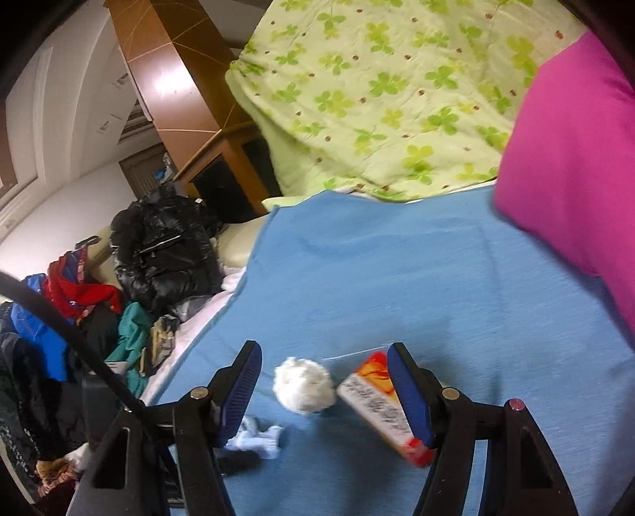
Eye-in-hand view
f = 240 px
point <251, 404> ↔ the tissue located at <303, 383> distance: 96 millimetres.
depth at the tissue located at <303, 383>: 214 millimetres.
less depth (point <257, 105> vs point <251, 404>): Point <251, 404>.
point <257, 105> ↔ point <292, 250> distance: 654 millimetres.
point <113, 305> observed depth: 529 millimetres.
